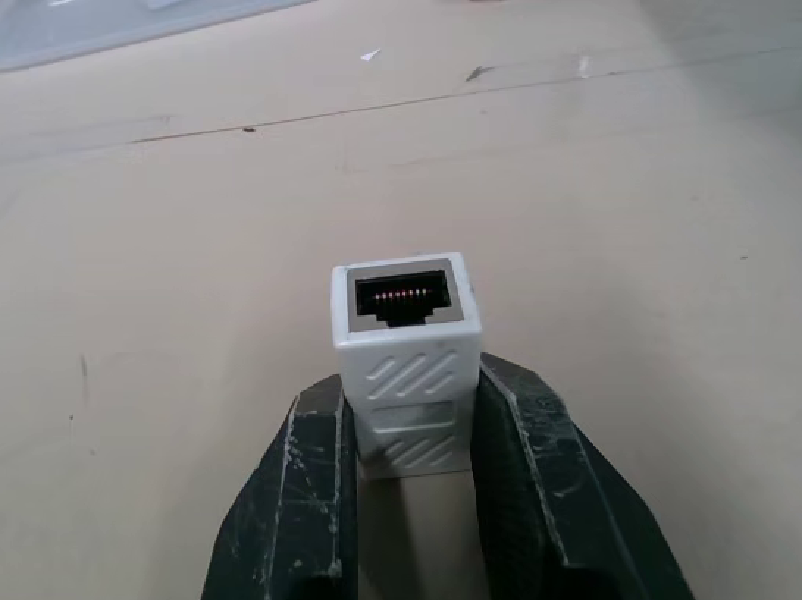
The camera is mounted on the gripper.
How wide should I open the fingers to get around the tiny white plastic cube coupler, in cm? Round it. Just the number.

2

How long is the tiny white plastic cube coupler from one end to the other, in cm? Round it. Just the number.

4

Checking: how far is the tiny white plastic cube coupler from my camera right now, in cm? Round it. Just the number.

8

